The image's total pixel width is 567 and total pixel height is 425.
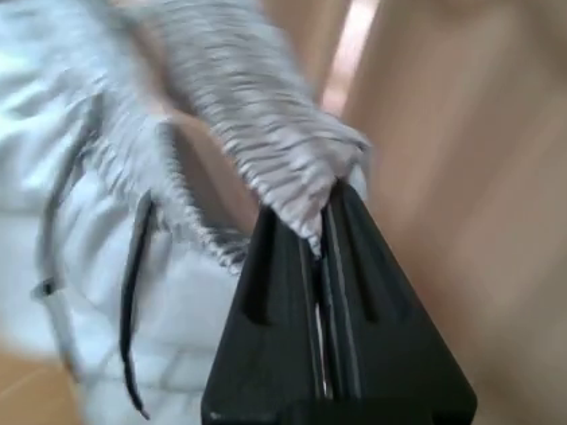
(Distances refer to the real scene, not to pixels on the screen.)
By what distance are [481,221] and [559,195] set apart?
0.378ft

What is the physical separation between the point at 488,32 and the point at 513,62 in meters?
0.05

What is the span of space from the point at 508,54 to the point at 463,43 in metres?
0.05

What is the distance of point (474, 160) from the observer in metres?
0.62

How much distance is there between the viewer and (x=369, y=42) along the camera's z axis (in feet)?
1.99

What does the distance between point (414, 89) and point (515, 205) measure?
0.710 feet

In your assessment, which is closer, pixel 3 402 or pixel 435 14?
pixel 435 14

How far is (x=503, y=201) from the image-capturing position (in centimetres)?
62.5

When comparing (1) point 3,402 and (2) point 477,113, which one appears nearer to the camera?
(2) point 477,113

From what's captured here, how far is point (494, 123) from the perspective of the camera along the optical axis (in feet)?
1.87

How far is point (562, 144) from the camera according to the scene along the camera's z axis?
537mm

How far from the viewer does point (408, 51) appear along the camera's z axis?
1.911ft

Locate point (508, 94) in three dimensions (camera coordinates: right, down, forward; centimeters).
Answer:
(27.9, -14.7, 54.2)

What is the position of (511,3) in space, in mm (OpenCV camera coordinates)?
(255, -235, 485)

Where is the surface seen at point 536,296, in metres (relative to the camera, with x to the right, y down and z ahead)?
(0.392, 0.130, 0.680)

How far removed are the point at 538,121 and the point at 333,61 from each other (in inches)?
11.43

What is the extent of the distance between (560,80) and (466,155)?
15.1 cm

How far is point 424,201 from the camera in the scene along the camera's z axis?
2.305 feet

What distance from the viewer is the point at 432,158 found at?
65.1 cm

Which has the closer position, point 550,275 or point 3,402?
point 550,275

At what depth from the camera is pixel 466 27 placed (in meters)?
0.53
